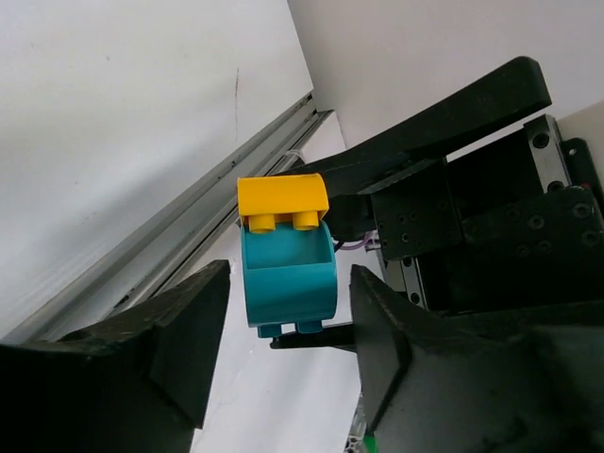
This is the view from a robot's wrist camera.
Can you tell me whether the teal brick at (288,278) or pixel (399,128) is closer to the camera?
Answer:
The teal brick at (288,278)
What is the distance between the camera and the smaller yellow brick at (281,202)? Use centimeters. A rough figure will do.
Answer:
Around 13 centimetres
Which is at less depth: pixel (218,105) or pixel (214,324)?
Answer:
Pixel (214,324)
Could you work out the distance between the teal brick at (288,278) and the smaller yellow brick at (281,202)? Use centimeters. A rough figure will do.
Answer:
Around 3 centimetres
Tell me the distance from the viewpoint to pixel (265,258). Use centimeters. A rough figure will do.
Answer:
Around 13 centimetres
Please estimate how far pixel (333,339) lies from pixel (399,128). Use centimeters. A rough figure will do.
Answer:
Around 9 centimetres
